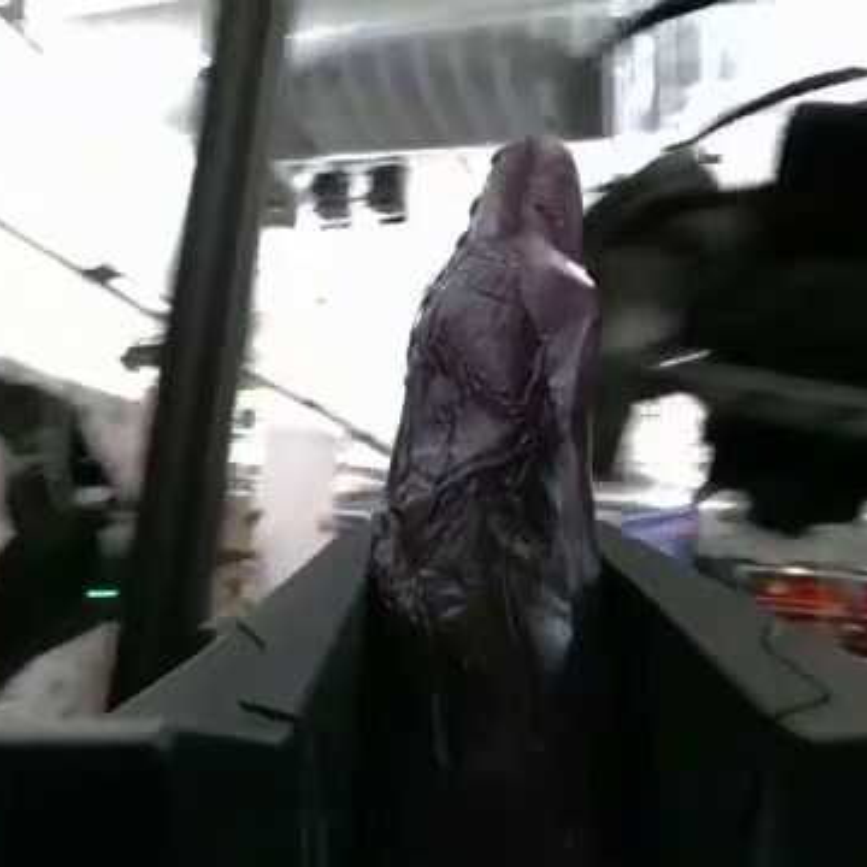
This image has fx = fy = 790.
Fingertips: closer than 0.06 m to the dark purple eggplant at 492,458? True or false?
True.

